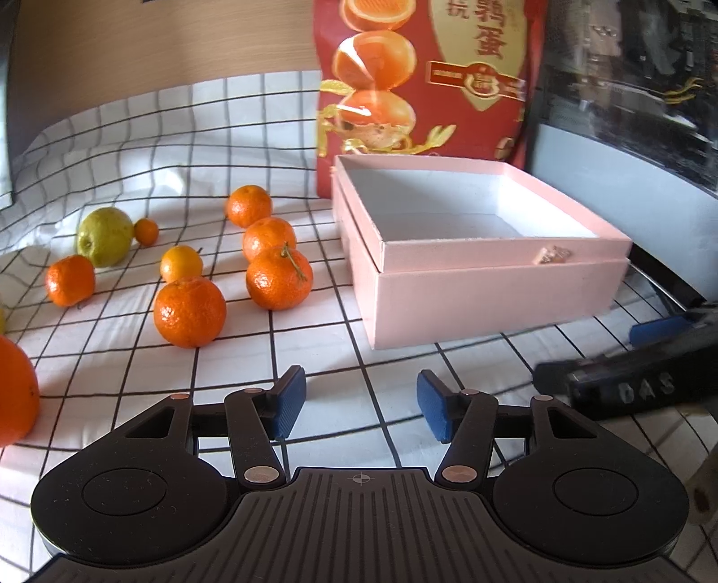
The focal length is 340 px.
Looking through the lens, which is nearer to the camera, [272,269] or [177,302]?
[177,302]

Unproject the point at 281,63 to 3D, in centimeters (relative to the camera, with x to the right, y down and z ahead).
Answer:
(-9.7, -29.0, 33.7)

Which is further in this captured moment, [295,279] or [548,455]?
[295,279]

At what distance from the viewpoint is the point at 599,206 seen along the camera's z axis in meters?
0.283

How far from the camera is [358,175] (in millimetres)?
317

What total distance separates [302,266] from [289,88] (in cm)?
28.4

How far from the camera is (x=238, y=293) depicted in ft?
0.761

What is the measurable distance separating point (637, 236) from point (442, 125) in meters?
0.231

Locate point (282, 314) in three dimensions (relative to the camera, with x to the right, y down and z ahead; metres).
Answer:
(-0.050, 0.012, 0.214)

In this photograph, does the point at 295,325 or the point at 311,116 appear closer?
the point at 295,325

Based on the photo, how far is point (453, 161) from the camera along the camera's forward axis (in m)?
0.324

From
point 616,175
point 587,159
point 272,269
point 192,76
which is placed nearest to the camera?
point 272,269

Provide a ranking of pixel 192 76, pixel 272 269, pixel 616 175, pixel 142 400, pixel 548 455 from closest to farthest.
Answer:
1. pixel 548 455
2. pixel 142 400
3. pixel 272 269
4. pixel 616 175
5. pixel 192 76

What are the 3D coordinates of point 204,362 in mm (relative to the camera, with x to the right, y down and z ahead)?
(-89, 38, 176)

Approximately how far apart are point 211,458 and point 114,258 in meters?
0.229

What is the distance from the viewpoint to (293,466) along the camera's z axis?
0.130 metres

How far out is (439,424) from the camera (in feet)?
0.366

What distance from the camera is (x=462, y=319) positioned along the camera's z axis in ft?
0.617

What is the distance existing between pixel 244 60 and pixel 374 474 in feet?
1.459

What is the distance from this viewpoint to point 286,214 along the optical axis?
1.154ft

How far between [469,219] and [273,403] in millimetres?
311

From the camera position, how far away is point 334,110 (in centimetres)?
32.7

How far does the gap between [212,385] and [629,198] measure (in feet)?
1.251
